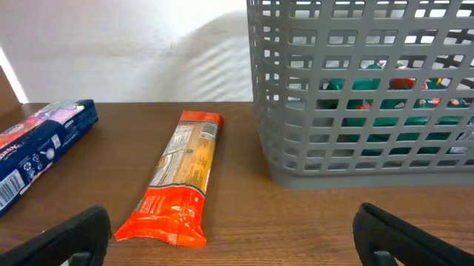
Prompt: What lateral offset separates the orange packet from the gripper's fingertips, in mm?
Response: left: 78

Prompt: What's the range from the camera to the orange packet, in mm? Number only.
Response: 264

